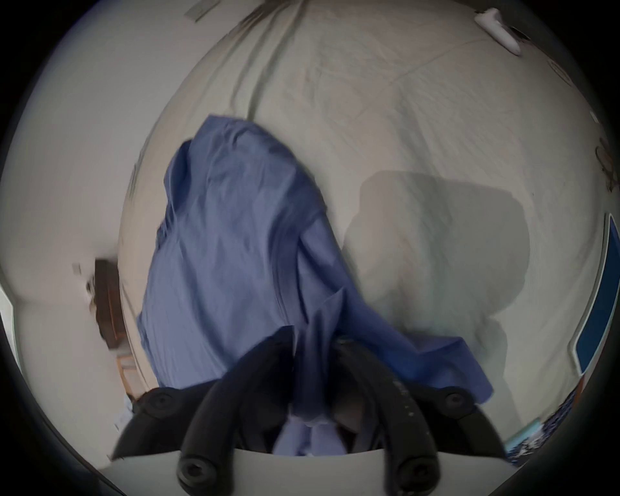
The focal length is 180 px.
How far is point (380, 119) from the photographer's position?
125mm

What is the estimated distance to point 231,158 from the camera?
18.1 cm

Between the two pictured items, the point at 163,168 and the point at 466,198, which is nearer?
the point at 466,198

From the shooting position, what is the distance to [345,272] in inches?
5.26

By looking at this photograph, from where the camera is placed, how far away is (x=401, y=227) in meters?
0.121

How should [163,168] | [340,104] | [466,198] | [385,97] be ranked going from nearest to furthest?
[466,198], [385,97], [340,104], [163,168]

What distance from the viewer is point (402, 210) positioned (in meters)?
0.121

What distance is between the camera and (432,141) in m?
0.107

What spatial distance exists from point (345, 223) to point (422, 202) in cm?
6.3

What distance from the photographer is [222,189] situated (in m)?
0.185

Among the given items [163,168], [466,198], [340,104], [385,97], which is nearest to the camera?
[466,198]

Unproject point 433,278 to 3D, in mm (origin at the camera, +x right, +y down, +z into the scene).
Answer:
(87, 21, 110)

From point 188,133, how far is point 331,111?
355 millimetres

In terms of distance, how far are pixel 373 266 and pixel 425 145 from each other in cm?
10.5

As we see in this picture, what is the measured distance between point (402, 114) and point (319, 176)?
0.095 meters

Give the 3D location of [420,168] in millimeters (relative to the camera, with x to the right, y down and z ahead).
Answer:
(84, -61, 115)

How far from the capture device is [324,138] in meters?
0.149

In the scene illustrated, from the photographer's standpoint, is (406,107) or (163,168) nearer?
(406,107)

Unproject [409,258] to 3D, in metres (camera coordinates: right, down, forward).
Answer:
(0.071, 0.007, 0.118)

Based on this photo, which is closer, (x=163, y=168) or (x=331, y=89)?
(x=331, y=89)

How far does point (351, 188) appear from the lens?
0.460 feet

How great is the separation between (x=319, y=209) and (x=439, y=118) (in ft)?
0.439

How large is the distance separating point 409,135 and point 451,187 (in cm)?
5.3
